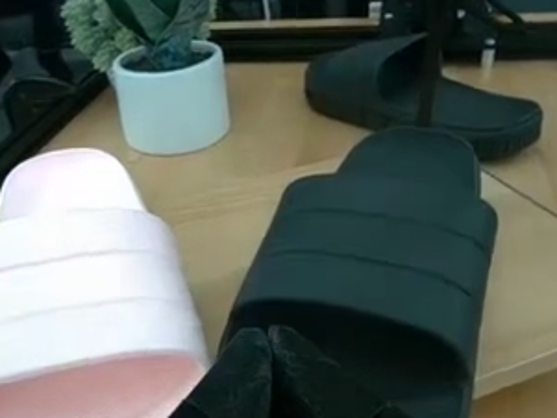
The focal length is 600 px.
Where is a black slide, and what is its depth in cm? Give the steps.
Position in the image: (369, 269)
Endpoints: (278, 210), (482, 303)
Apparent size = √((482 − 278)² + (303 − 210)²) = 224 px
Actual size ≈ 8.4 cm
Distance = focal length × actual size / apparent size = 600 × 8.4 / 224 = 22.5 cm
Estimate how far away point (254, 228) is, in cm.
34.5
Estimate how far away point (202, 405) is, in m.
0.073
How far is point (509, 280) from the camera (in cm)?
28.7
